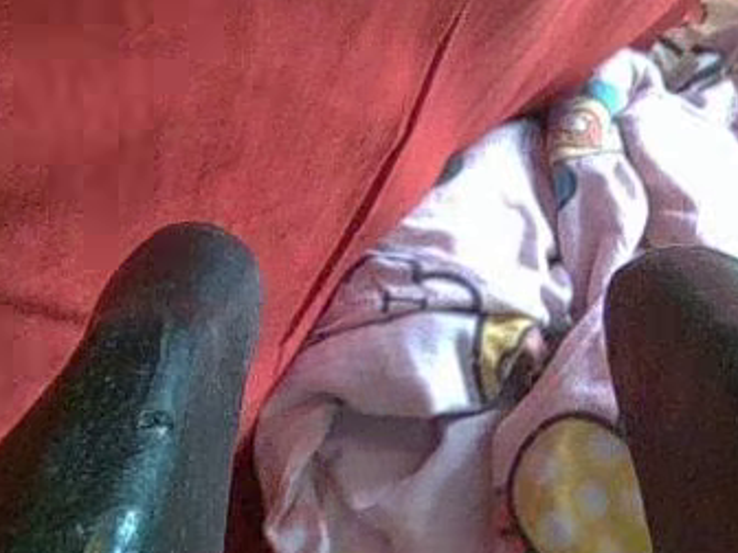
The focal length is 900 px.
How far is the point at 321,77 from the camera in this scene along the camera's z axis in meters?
0.162

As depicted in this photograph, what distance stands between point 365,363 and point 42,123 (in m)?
0.290

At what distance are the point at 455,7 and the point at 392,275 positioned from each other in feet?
0.745

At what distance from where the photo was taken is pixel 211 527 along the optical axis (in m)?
0.081

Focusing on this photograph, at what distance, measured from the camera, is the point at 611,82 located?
58.3cm

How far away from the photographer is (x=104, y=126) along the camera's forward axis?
0.119 metres

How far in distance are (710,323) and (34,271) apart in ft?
0.304

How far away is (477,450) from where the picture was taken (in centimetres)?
38.9

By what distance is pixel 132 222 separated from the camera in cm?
14.2

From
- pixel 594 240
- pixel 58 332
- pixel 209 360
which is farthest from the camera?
pixel 594 240

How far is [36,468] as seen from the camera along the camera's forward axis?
6.3 centimetres

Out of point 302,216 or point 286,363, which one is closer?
point 302,216

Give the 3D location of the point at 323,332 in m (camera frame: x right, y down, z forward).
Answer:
(-0.021, 0.025, 0.402)

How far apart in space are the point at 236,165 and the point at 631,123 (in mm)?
452

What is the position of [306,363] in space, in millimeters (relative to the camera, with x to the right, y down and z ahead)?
(-28, 38, 396)

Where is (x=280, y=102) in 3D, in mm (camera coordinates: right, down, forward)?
(-16, -31, 154)

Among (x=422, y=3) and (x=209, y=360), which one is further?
(x=422, y=3)

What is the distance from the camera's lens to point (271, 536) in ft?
1.273

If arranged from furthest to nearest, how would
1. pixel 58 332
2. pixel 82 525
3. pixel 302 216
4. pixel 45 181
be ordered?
pixel 302 216 → pixel 58 332 → pixel 45 181 → pixel 82 525

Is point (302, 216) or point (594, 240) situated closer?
point (302, 216)

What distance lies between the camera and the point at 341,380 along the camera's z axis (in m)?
0.392

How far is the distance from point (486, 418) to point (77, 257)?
28.8 cm

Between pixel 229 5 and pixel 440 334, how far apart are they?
283 millimetres
